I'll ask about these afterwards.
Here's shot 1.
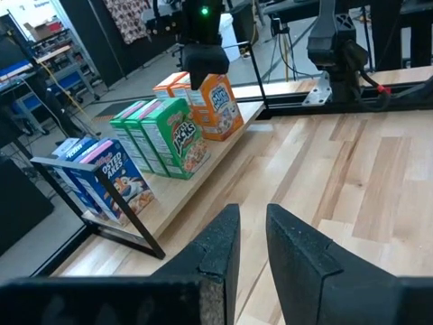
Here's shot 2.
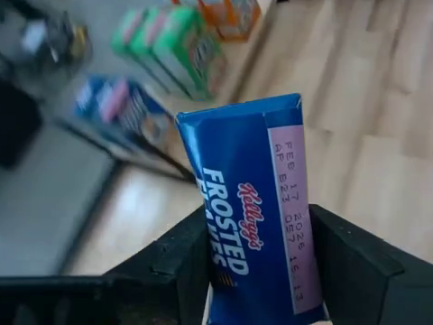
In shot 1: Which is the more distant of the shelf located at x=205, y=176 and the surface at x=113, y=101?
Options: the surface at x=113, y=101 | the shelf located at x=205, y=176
the surface at x=113, y=101

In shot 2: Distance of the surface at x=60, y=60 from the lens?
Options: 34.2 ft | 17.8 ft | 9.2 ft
9.2 ft

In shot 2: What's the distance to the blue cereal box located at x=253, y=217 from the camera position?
0.3 ft

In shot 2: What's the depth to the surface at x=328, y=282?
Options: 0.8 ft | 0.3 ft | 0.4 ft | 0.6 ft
0.3 ft

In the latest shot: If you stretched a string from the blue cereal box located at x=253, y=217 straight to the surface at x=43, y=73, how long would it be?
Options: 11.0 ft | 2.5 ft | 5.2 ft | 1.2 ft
11.0 ft

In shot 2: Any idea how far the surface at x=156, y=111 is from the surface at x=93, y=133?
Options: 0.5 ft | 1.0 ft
0.5 ft

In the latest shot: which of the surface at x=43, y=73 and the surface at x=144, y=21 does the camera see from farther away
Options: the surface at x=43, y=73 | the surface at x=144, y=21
the surface at x=43, y=73

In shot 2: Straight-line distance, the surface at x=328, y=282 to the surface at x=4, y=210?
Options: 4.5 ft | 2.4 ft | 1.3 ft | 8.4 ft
8.4 ft

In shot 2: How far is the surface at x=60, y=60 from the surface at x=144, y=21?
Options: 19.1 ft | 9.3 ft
9.3 ft

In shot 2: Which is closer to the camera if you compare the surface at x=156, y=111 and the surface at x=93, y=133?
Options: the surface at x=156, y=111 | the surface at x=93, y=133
the surface at x=156, y=111

